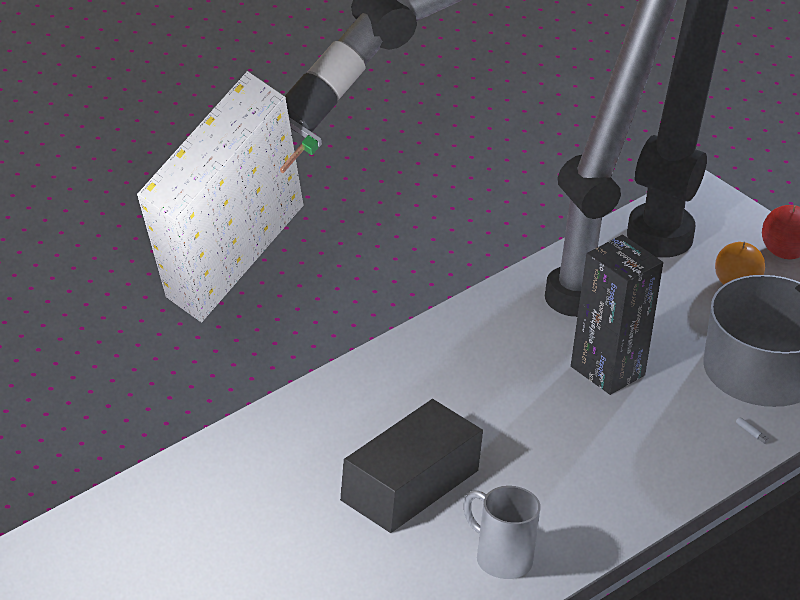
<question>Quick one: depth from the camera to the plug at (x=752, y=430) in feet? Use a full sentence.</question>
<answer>The distance between the lens and the plug at (x=752, y=430) is 13.4 ft.</answer>
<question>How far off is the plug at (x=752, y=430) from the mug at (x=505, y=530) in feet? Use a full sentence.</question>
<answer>The Euclidean distance from the mug at (x=505, y=530) to the plug at (x=752, y=430) measures 1.5 ft.</answer>
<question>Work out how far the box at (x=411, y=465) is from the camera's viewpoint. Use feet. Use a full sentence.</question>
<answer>From where the picture was taken, the box at (x=411, y=465) is about 12.7 ft away.</answer>
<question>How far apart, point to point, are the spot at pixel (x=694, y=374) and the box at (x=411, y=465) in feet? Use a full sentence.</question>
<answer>The direct distance between the spot at pixel (x=694, y=374) and the box at (x=411, y=465) works out to 1.6 ft.</answer>
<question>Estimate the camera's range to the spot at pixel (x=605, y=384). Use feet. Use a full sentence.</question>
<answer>The distance from the camera to the spot at pixel (x=605, y=384) is 13.5 ft.</answer>
